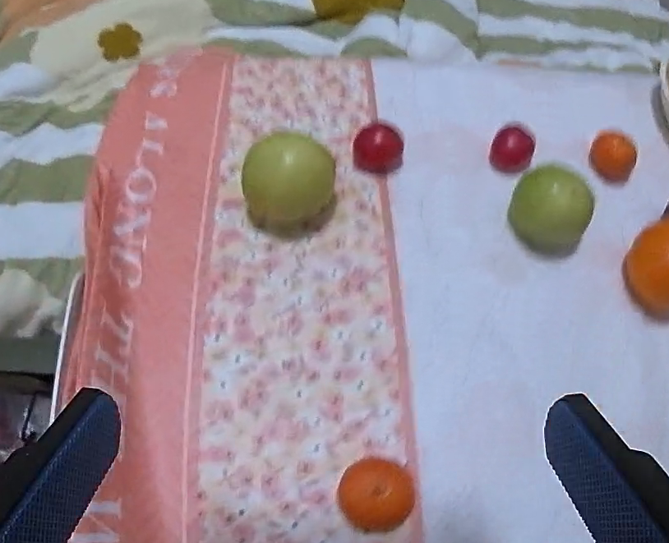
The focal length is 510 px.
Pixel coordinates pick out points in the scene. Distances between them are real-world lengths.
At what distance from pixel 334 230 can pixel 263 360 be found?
0.298 ft

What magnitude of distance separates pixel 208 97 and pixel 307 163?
0.431 feet

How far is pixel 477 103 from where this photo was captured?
0.367 metres

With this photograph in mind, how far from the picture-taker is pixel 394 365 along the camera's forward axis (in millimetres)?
266

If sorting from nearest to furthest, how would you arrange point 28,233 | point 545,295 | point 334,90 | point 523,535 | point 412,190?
point 523,535
point 545,295
point 412,190
point 334,90
point 28,233

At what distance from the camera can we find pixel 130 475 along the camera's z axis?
0.221 metres

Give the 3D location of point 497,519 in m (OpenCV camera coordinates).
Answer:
(0.082, 0.127, 0.226)

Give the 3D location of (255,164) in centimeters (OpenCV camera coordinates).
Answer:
(-4.4, -5.9, 27.3)

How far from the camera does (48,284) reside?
1.683ft

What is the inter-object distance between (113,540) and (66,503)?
160mm

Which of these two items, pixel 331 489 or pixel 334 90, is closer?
pixel 331 489

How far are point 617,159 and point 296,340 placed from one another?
258mm

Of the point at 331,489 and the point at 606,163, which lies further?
the point at 606,163

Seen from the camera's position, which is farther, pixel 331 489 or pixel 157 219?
pixel 157 219

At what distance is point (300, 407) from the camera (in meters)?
0.252

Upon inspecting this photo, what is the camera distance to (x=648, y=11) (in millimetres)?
784

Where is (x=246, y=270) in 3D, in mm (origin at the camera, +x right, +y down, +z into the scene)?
(-51, 0, 289)

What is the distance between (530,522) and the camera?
22.4 cm

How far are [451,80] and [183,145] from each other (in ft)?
0.705

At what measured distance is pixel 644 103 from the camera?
0.390m

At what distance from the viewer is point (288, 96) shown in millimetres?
359

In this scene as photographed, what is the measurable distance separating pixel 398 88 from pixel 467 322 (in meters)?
0.195

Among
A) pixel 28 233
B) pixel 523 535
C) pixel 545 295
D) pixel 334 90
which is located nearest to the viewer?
pixel 523 535
